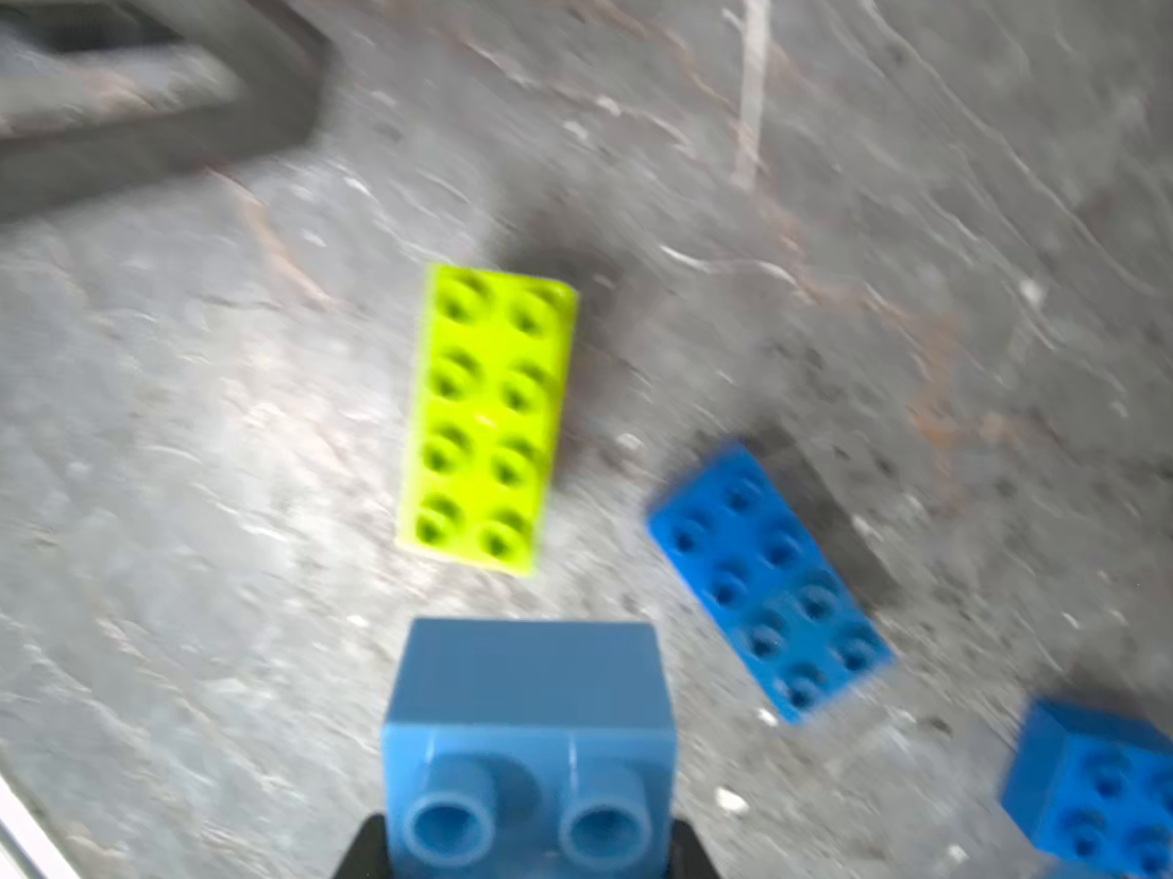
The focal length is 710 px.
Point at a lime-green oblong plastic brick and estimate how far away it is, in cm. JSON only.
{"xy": [488, 417], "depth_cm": 16.5}
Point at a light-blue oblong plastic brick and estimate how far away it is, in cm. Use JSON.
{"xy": [524, 688], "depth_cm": 8.4}
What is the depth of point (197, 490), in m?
0.217
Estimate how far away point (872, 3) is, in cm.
17.4
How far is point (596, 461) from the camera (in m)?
0.201
